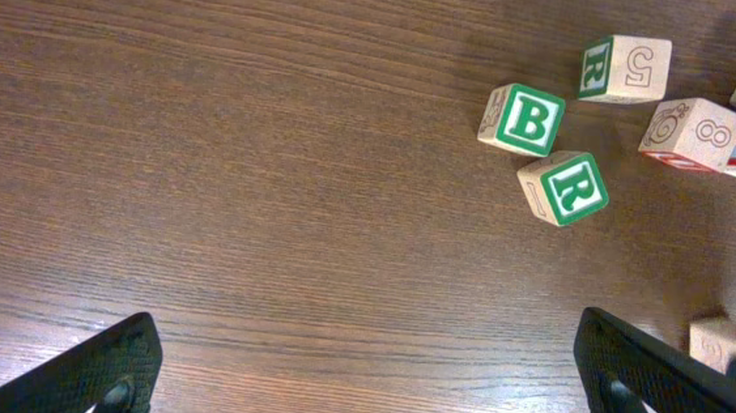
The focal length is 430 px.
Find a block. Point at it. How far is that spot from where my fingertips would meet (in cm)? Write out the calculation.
Where the fingertips would meet: at (367, 334), depth ≈ 9.5 cm
Block: at (624, 59), depth ≈ 21.1 cm
Ahead = object depth − fingertip depth = 21.1 − 9.5 = 11.6 cm
Right of the fingertips ≈ 12.7 cm
Down from the fingertips ≈ -9.6 cm
Total distance = √(ahead² + right² + down²) = √(11.6² + 12.7² + (-9.6)²) = 19.7 cm
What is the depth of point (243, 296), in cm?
24.7
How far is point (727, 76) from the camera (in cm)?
24.6
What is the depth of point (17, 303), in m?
0.242
